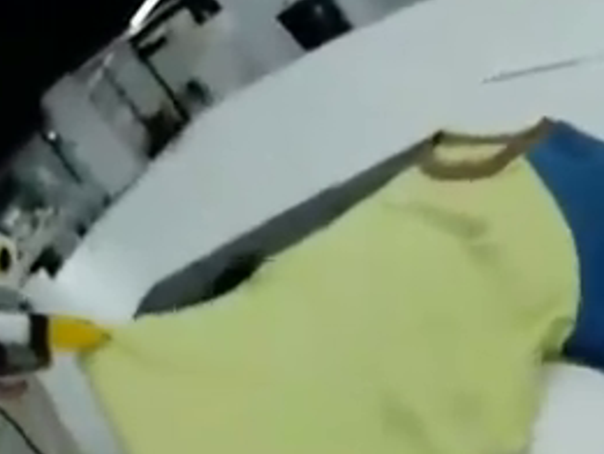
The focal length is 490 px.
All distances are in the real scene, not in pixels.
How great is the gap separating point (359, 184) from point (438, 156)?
9.5 cm

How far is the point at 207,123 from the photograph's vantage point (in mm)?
1754

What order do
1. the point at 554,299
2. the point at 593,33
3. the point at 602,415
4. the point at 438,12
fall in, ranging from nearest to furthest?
the point at 602,415
the point at 554,299
the point at 593,33
the point at 438,12

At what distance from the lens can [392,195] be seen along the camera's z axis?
1.417 ft

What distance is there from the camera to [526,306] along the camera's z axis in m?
0.240

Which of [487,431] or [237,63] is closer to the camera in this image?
[487,431]

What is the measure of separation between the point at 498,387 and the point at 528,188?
0.158 m

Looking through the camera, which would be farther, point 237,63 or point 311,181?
point 237,63

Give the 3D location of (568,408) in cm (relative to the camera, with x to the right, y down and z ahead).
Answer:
(11.7, 8.4, 18.8)

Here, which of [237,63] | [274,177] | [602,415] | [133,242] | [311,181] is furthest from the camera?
[237,63]

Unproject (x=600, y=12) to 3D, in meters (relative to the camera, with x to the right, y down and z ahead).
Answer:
(0.350, -0.282, 0.492)

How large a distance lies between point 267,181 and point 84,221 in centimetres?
575.2

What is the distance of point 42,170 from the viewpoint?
5515 millimetres

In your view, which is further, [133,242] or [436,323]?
[133,242]

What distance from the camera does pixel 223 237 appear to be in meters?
0.671

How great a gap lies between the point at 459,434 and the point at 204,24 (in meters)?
3.890

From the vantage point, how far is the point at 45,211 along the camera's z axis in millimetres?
5549

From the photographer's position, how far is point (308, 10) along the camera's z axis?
2.597 metres

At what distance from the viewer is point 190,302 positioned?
57.1cm

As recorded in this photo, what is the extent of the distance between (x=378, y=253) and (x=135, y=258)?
0.704 meters

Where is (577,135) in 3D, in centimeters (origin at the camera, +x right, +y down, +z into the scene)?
(20.1, -7.3, 32.3)

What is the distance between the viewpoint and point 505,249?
0.927 ft

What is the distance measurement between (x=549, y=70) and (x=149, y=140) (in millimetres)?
6078
